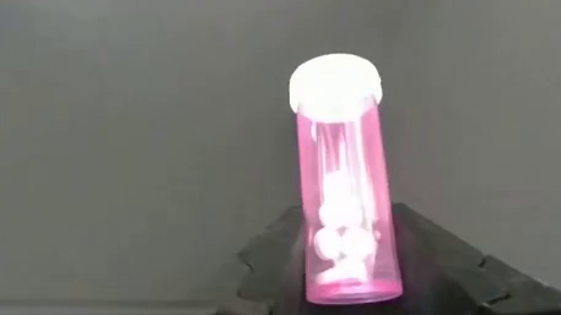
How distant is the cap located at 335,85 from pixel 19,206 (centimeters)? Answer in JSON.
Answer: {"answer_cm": 10.2}
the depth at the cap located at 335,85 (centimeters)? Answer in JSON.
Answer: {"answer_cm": 10.6}
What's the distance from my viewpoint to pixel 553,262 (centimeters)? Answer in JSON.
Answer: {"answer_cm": 9.5}
